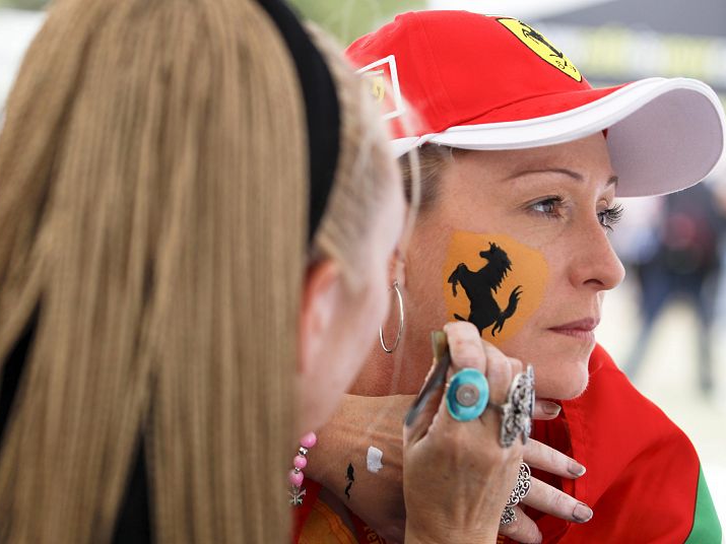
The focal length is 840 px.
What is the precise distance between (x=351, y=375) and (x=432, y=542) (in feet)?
1.50

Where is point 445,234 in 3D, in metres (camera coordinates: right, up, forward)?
(0.14, 0.06, 1.42)

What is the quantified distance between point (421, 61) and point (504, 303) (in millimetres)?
445

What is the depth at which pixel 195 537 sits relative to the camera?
2.48 feet

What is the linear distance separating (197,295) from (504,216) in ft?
2.60

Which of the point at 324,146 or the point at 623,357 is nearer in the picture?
the point at 324,146

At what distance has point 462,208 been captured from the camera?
4.63 feet

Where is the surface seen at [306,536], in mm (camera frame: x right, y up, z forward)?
(-95, -440, 1399)

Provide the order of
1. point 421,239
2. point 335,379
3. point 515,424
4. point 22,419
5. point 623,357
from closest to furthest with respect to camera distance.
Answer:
point 22,419, point 335,379, point 515,424, point 421,239, point 623,357

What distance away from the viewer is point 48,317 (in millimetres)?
719

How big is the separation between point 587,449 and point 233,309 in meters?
0.94

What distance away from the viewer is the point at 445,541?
123cm

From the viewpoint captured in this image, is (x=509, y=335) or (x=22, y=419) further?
(x=509, y=335)

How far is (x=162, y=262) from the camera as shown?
707 mm

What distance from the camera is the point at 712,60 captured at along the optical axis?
1047 cm

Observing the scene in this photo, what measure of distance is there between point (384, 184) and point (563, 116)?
594 mm

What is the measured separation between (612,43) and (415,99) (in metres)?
9.70

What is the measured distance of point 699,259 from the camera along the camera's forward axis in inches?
301

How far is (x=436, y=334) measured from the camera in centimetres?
125

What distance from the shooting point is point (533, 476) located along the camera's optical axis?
1490mm

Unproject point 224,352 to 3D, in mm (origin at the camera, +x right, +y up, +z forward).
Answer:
(-119, -69, 724)

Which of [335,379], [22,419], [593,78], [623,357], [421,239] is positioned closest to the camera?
[22,419]

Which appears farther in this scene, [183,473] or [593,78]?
[593,78]
